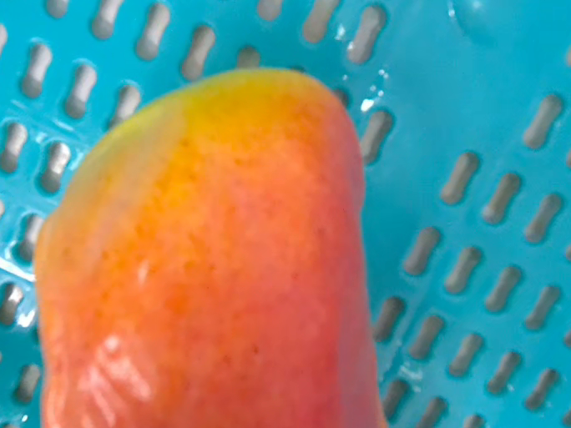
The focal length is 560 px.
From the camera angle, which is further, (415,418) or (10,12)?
(415,418)

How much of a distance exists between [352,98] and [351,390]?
0.164 ft

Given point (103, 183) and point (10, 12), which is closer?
point (103, 183)

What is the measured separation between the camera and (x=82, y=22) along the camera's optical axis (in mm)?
98

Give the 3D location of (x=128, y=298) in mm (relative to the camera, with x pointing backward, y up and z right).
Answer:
(-67, -9, -19)

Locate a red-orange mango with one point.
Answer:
(208, 307)

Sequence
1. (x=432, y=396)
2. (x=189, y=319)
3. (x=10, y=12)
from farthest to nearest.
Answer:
(x=432, y=396) → (x=10, y=12) → (x=189, y=319)

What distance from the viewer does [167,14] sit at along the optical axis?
0.325 feet

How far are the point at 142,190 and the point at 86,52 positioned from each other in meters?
0.042

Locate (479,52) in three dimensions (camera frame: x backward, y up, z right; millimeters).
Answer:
(-101, 27, 34)

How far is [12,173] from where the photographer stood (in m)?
0.108

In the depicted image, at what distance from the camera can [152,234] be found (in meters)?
0.068

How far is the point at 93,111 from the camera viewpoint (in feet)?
0.337

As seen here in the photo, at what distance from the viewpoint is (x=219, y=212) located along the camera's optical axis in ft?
0.228

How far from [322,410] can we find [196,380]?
0.64 inches

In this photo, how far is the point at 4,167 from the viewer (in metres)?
0.108

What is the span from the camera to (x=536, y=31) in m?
0.100

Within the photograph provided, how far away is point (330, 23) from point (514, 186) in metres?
0.047
